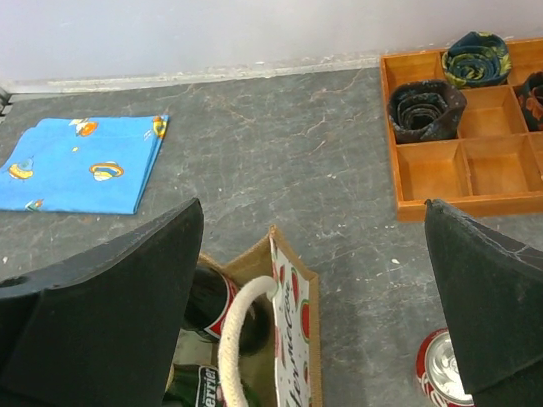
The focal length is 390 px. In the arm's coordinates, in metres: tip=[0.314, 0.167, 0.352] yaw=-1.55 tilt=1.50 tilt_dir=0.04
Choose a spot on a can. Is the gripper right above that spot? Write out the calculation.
Can: pixel (438, 372)
Where the gripper would land: (368, 358)
Offset right in the picture ~ 0.060 m
Offset up in the picture ~ -0.028 m
Picture right, in the arm's axes = (cos(yaw), sin(yaw)) = (cos(-1.55), sin(-1.55)) = (0.021, -1.000)
Picture up, in the arm's axes = (-sin(yaw), cos(yaw)) = (1.000, 0.021)
Move = offset right * picture right + offset up * picture up = 0.060 * (0.021, -1.000) + (-0.028) * (1.000, 0.021) = (-0.027, -0.061) m
Goal = tip + move = (0.314, 0.167) + (-0.027, -0.061) = (0.287, 0.106) m
Length of the move = sqrt((-0.027)**2 + (-0.061)**2) = 0.067 m
Lined up (within 0.02 m)? 0.067 >= 0.02, so no
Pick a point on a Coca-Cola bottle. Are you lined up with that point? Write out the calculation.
Coca-Cola bottle: pixel (213, 291)
Where the gripper would land: (368, 358)
Offset right in the picture ~ -0.115 m
Offset up in the picture ~ 0.028 m
Picture right, in the arm's axes = (cos(yaw), sin(yaw)) = (cos(-1.55), sin(-1.55)) = (0.021, -1.000)
Picture up, in the arm's axes = (-sin(yaw), cos(yaw)) = (1.000, 0.021)
Move = offset right * picture right + offset up * picture up = -0.115 * (0.021, -1.000) + 0.028 * (1.000, 0.021) = (0.026, 0.116) m
Goal = tip + move = (0.314, 0.167) + (0.026, 0.116) = (0.340, 0.283) m
Length of the move = sqrt(0.026**2 + 0.116**2) = 0.119 m
Lined up (within 0.02 m)? 0.119 >= 0.02, so no
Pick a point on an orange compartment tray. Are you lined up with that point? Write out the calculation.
Orange compartment tray: pixel (500, 169)
Where the gripper would land: (368, 358)
Offset right in the picture ~ 0.192 m
Offset up in the picture ~ 0.222 m
Picture right, in the arm's axes = (cos(yaw), sin(yaw)) = (cos(-1.55), sin(-1.55)) = (0.021, -1.000)
Picture up, in the arm's axes = (-sin(yaw), cos(yaw)) = (1.000, 0.021)
Move = offset right * picture right + offset up * picture up = 0.192 * (0.021, -1.000) + 0.222 * (1.000, 0.021) = (0.226, -0.187) m
Goal = tip + move = (0.314, 0.167) + (0.226, -0.187) = (0.540, -0.020) m
Length of the move = sqrt(0.226**2 + (-0.187)**2) = 0.293 m
Lined up (within 0.02 m)? 0.293 >= 0.02, so no
